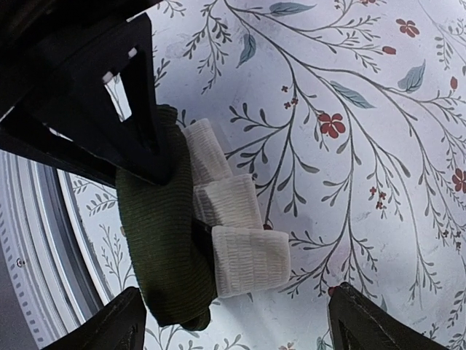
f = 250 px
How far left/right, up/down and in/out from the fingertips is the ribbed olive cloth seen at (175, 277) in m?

0.027 left / 0.003 up / 0.009 forward

